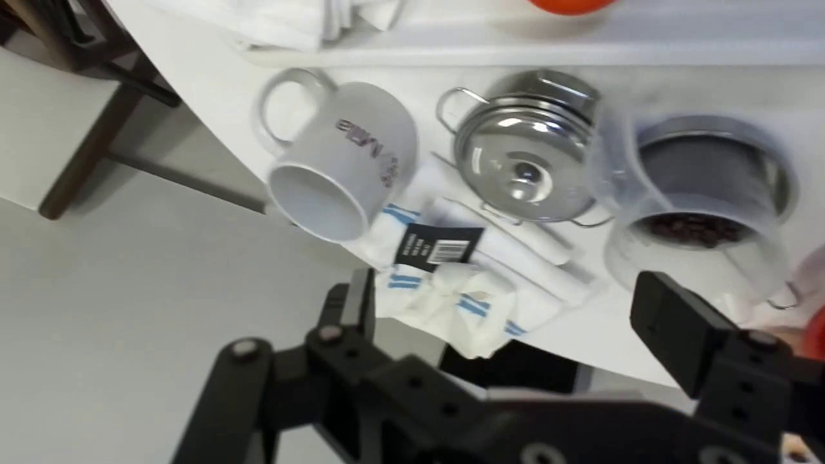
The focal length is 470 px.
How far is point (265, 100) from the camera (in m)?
0.328
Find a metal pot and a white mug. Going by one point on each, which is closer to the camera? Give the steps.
Metal pot: at (523, 134), depth: about 27.5 cm
White mug: at (348, 160), depth: about 30.9 cm
Comparison: 27.5 < 30.9
Closer to the camera: metal pot
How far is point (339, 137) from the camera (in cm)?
31.5
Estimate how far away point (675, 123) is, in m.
0.273
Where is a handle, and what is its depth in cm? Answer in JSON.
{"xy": [316, 82], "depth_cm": 34.9}
